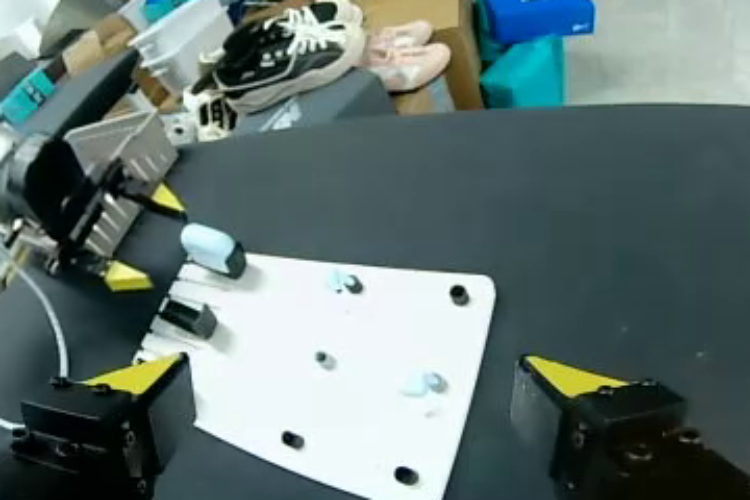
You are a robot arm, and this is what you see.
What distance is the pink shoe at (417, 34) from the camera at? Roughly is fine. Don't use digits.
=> Nine hundred seventy-nine millimetres.
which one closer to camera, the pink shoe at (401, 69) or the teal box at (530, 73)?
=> The pink shoe.
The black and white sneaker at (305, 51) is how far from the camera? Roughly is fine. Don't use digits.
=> Seven hundred seventy-four millimetres.
